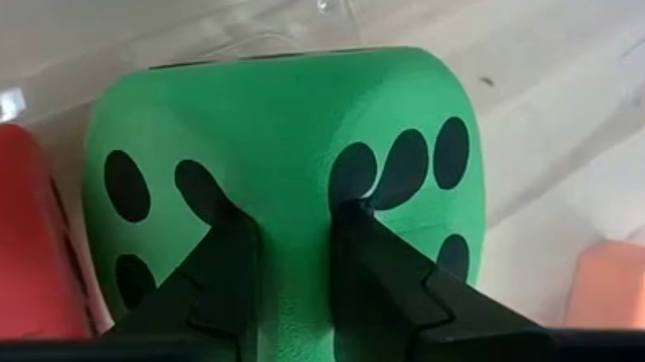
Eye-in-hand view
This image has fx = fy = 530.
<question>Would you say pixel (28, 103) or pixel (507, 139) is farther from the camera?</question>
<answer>pixel (507, 139)</answer>
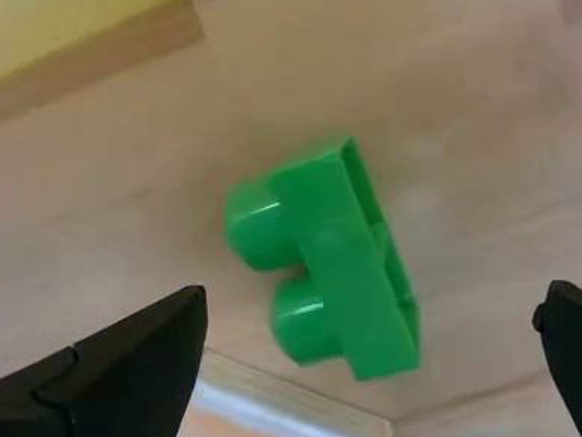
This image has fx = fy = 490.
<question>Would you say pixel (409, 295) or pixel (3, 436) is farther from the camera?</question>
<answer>pixel (409, 295)</answer>
